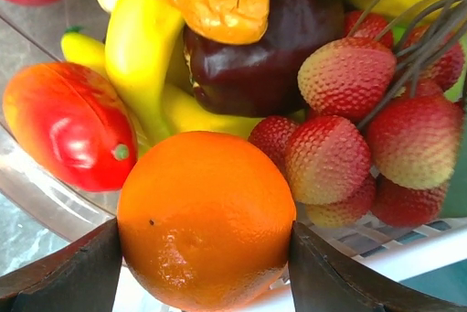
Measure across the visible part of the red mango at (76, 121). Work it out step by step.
True size ≈ 5.0 cm
Endpoints: (38, 162), (111, 84)
Size in the image = √((111 - 38)² + (162 - 84)²) = 107 px
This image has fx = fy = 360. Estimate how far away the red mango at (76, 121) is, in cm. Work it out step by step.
Distance = focal length · true size / size in the image = 360 · 5.0 / 107 = 16.8 cm
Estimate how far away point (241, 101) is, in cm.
18.8
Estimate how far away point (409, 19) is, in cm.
17.7
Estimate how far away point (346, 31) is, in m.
0.183
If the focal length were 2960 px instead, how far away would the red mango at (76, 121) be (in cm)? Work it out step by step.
Distance = focal length · true size / size in the image = 2960 · 5.0 / 107 = 138.3 cm
